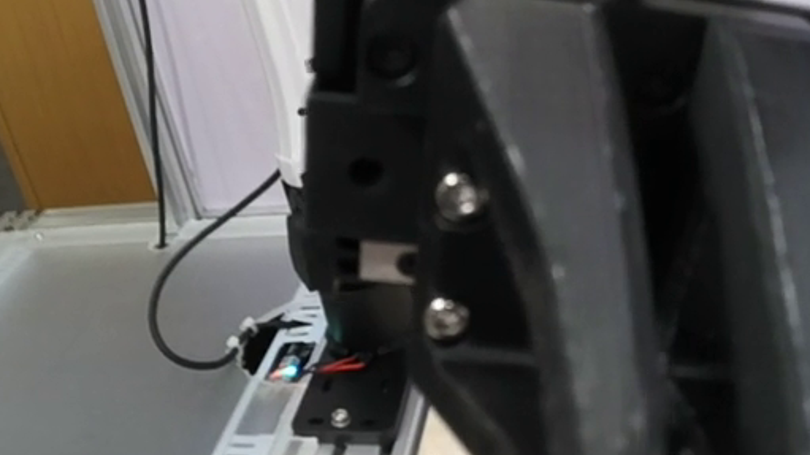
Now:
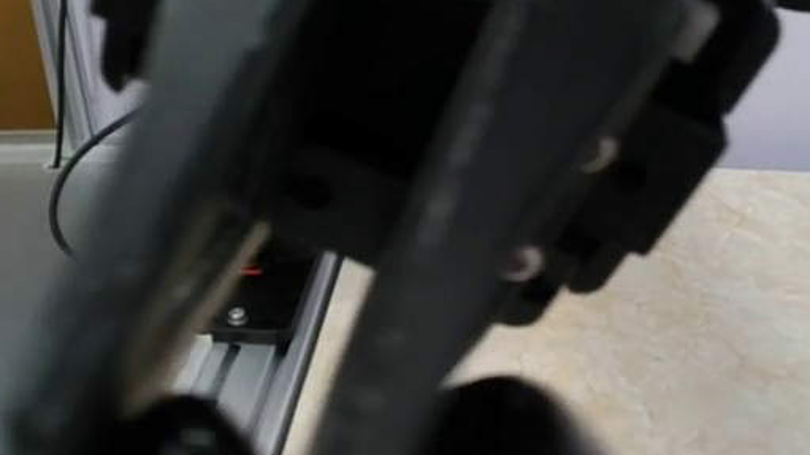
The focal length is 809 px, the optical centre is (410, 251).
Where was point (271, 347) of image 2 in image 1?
[376, 448]
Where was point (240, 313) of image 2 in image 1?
[343, 414]
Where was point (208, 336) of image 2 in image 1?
[312, 439]
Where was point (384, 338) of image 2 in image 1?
moved
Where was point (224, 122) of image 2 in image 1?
moved
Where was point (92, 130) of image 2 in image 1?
[195, 203]
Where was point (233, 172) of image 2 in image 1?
moved
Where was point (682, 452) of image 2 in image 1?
out of view
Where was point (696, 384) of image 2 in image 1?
out of view
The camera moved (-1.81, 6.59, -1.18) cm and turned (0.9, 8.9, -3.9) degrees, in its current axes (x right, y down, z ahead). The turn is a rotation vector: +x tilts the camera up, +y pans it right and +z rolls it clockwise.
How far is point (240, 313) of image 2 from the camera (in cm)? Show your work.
Same point in image 1: (343, 414)
Lens distortion: small
Without the rotation = (343, 414) rotated by (-0.9, -8.9, 3.9) degrees = (202, 422)
Shift in y = 422 - 313 = 109 px
Pixels from centre = 422 - 251 = 171 px
Depth = (focal length * move down - pixels from centre * move ahead) / shift = (809 * 6.59 - 171 * (-1.18)) / 109 = (5331.31 - (-201.78)) / 109 = 5533.09 / 109 = 50.8 cm
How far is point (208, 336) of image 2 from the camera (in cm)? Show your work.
Same point in image 1: (312, 439)
Lens distortion: small
Without the rotation = (312, 439) rotated by (-0.9, -8.9, 3.9) degrees = (167, 447)
Shift in y = 447 - 336 = 111 px
Pixels from centre = 447 - 251 = 196 px
Depth = (focal length * move down - pixels from centre * move ahead) / shift = (809 * 6.59 - 196 * (-1.18)) / 111 = (5331.31 - (-231.28)) / 111 = 5562.59 / 111 = 50.1 cm
